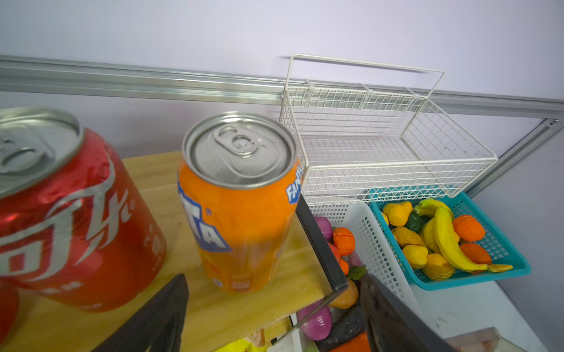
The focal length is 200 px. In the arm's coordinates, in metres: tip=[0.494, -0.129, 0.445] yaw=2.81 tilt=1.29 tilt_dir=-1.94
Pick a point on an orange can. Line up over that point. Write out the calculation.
Orange can: at (241, 207)
Spot straight below the gripper: (261, 328)
Error right in the image ≈ -0.019 m
Error up in the image ≈ 0.017 m
Image right, in the arm's axes = (cos(yaw), sin(yaw)) = (cos(2.81), sin(2.81)) = (-0.946, 0.326)
Image up, in the arm's axes = (-sin(yaw), cos(yaw)) = (-0.326, -0.946)
Move = error right * image right + error up * image up = -0.019 * (-0.946, 0.326) + 0.017 * (-0.326, -0.946) = (0.012, -0.022) m
Target = tip + move = (0.494, -0.129) + (0.012, -0.022) = (0.506, -0.151) m
Length of the move = sqrt(0.012^2 + (-0.022)^2) = 0.025 m
Lined up before the move (within 0.02 m)? 0.025 >= 0.02, so no
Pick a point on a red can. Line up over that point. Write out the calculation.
Red can: at (70, 219)
Spot straight below the gripper: (261, 328)
Error right in the image ≈ -0.087 m
Error up in the image ≈ 0.012 m
Image right, in the arm's axes = (cos(yaw), sin(yaw)) = (cos(2.81), sin(2.81)) = (-0.946, 0.326)
Image up, in the arm's axes = (-sin(yaw), cos(yaw)) = (-0.326, -0.946)
Move = error right * image right + error up * image up = -0.087 * (-0.946, 0.326) + 0.012 * (-0.326, -0.946) = (0.078, -0.040) m
Target = tip + move = (0.494, -0.129) + (0.078, -0.040) = (0.572, -0.169) m
Length of the move = sqrt(0.078^2 + (-0.040)^2) = 0.088 m
Lined up before the move (within 0.02 m)? 0.088 >= 0.02, so no
